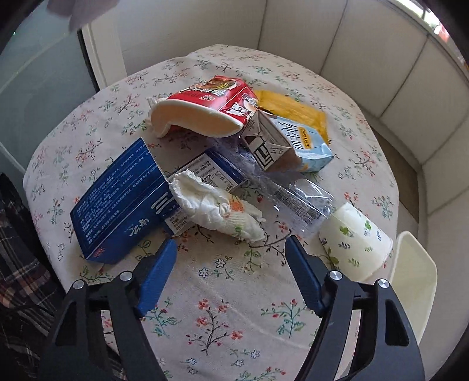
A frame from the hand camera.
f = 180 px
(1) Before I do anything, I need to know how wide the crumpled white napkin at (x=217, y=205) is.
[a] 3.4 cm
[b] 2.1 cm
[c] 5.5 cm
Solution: a
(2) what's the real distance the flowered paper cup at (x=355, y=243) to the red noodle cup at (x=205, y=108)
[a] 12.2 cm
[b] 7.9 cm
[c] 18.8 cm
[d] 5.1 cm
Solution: c
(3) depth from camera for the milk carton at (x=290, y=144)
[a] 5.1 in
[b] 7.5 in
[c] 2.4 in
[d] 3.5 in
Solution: a
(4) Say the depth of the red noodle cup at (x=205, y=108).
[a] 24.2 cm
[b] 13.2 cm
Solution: b
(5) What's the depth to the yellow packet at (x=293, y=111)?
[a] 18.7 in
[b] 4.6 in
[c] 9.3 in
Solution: c
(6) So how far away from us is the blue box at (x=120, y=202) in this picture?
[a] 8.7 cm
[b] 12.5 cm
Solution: b
